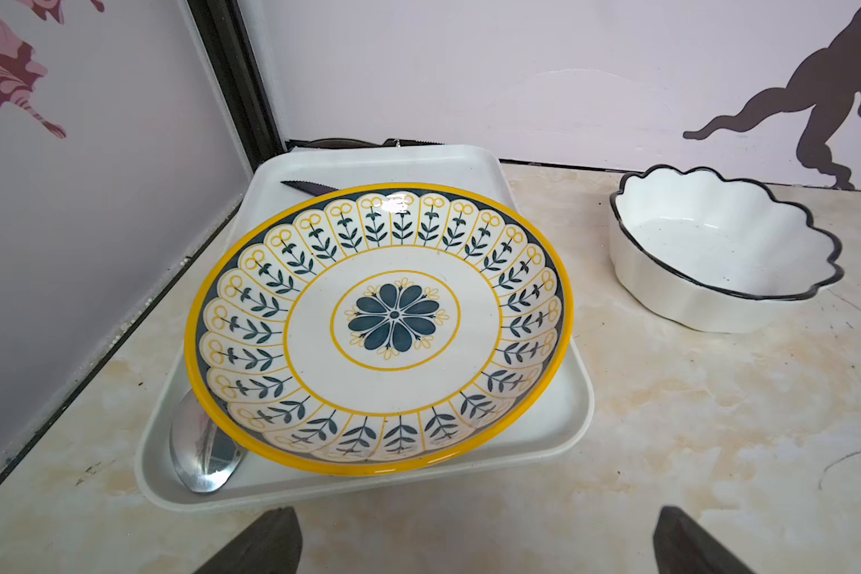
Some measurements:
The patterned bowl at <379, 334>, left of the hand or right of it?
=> left
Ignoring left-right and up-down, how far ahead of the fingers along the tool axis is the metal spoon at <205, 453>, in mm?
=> about 69 millimetres
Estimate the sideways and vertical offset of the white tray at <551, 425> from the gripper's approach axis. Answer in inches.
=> 1.7 inches to the right, then 1.6 inches down
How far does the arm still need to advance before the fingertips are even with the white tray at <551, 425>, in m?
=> about 0.084 metres
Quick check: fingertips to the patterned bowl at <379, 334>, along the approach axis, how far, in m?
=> about 0.134 metres
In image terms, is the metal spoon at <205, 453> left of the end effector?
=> yes
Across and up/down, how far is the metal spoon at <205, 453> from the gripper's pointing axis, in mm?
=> 122 millimetres to the left, then 44 millimetres down
